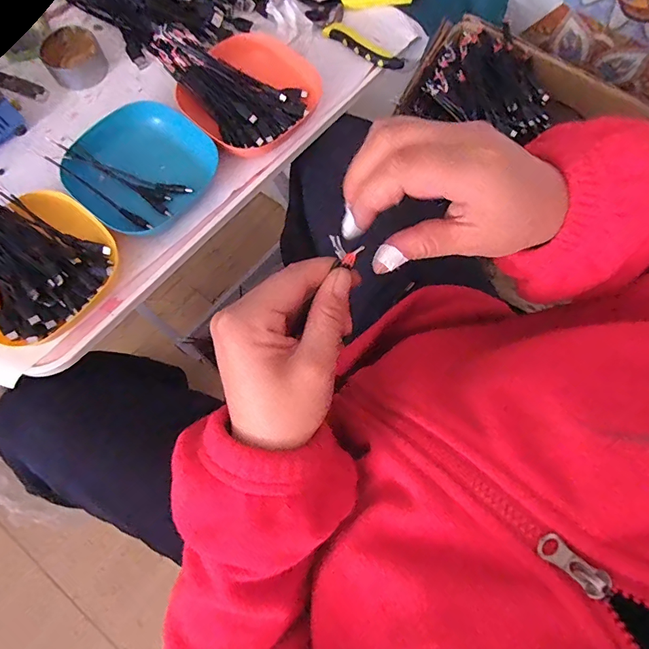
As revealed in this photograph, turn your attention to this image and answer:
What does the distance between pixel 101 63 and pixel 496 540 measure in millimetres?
596

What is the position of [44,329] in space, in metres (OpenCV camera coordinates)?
(-0.251, 0.004, 0.380)

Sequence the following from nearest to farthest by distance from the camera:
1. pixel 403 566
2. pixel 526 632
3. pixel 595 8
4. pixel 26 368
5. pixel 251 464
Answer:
pixel 526 632 → pixel 403 566 → pixel 251 464 → pixel 26 368 → pixel 595 8

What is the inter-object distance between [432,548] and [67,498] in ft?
1.214

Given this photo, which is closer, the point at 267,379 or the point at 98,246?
the point at 267,379

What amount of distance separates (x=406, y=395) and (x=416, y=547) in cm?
9.6

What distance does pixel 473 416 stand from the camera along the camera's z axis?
0.230 metres

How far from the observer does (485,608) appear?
17.1 centimetres

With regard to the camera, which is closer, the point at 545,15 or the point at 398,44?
the point at 398,44

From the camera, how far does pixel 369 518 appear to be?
23.2 centimetres

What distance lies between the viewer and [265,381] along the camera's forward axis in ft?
0.692

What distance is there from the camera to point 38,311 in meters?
0.378

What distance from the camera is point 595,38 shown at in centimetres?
62.9

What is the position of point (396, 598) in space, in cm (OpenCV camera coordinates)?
(3.2, 12.2, 18.9)

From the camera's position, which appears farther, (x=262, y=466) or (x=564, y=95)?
(x=564, y=95)

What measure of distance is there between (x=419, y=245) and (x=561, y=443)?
12.0cm

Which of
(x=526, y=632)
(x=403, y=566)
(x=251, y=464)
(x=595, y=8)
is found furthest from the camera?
(x=595, y=8)

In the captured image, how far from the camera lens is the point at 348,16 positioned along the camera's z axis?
0.504m

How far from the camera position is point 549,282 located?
0.890 feet

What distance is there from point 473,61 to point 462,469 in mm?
545

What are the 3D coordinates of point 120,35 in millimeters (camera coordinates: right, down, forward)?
(-243, -344, 504)

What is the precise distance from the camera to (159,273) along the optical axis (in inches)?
16.99

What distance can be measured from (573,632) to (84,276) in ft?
1.397
